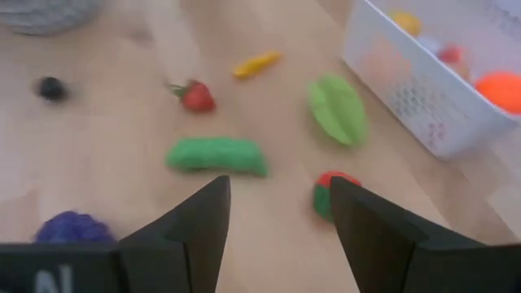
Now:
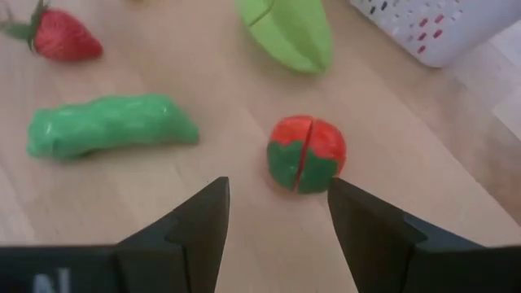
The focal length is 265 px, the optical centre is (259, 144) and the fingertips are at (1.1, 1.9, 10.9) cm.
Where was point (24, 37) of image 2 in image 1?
[180, 95]
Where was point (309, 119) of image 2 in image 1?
[343, 173]
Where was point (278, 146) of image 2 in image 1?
[320, 188]
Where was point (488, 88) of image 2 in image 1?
[484, 182]
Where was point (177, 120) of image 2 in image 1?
[256, 159]
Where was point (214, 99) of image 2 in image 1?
[281, 151]
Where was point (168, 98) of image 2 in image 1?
[254, 145]
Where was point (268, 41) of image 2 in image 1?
[323, 120]
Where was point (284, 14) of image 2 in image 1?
[335, 105]
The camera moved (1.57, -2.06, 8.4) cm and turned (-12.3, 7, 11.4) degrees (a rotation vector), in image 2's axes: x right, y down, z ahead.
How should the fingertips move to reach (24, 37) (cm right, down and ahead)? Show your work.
Match in image 1: (180, 95)
Lens distortion: small
Without the rotation = (180, 95) rotated by (12.3, -7, -11.4) degrees = (122, 51)
Parallax in x = 122 - 24 = 98 px
Pixels from centre = 122 - 259 = -137 px
Depth = (focal length * move right - pixels from centre * move ahead) / parallax = (265 * 1.57 - (-137) * 8.4) / 98 = (416.05 - (-1150.8)) / 98 = 1566.85 / 98 = 16.0 cm
Right of the camera: about -14.4 cm
Down from the camera: about -6.6 cm
Offset = (right, down, depth) - fingertips = (-14.4, -6.6, 16.0) - (1.1, 1.9, 10.9) = (-15.5, -8.5, 5.1) cm
Between the fingers? no
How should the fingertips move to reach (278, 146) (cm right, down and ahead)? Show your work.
Match in image 1: (320, 188)
Lens distortion: small
Without the rotation = (320, 188) rotated by (12.3, -7, -11.4) degrees = (288, 121)
Parallax in y = 121 - 146 = -25 px
Pixels from centre = 121 - 144 = -23 px
Depth = (focal length * move down - pixels from centre * move ahead) / parallax = (265 * (-2.06) - (-23) * 8.4) / (-25) = (-545.9 - (-193.2)) / (-25) = -352.7 / (-25) = 14.1 cm
Right of the camera = (x - centre x) * depth / focal length = (278 - 259) * 14.1 / 265 = 1.0 cm
Down from the camera = (y - centre y) * depth / focal length = (146 - 144) * 14.1 / 265 = 0.1 cm
Offset = (right, down, depth) - fingertips = (1.0, 0.1, 14.1) - (1.1, 1.9, 10.9) = (-0.1, -1.8, 3.2) cm
Between the fingers? no
